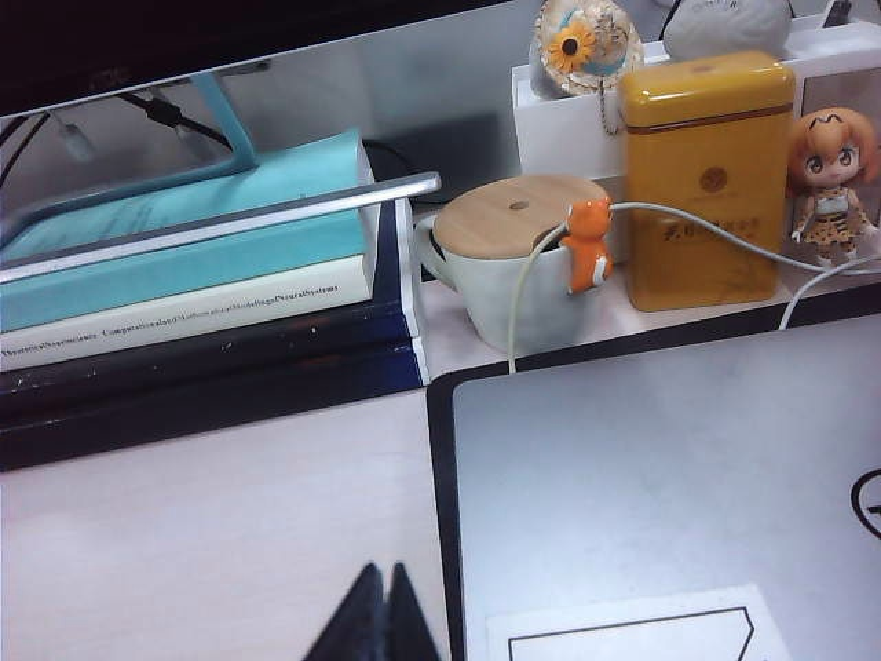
[request] Depth estimate for the yellow tin located at (706, 181), please. Use a full sentence.
[reply] The depth of the yellow tin located at (706, 181) is 34.9 cm.
[request] Give me the side offset to the yellow tin located at (706, 181), measured from the fingertips. Use a full sentence.
[reply] I need to move sideways to line up with the yellow tin located at (706, 181), and the move is 14.6 cm right.
[request] distance gripper fingertips→the lidded mug located at (515, 270)? Use a full sentence.
[reply] From the fingertips, the distance to the lidded mug located at (515, 270) comes to 25.3 cm.
